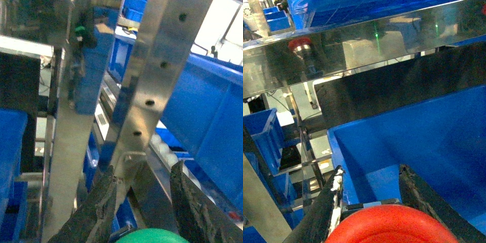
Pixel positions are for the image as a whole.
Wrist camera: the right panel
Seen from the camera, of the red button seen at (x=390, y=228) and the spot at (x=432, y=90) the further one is the spot at (x=432, y=90).
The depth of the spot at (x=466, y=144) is 61 centimeters.
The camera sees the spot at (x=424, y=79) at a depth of 53 centimeters.
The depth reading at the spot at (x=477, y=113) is 60 centimeters.
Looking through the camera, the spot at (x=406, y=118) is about 54 centimeters away.
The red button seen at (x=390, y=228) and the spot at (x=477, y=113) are 62 centimeters apart.
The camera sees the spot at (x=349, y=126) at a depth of 50 centimeters.
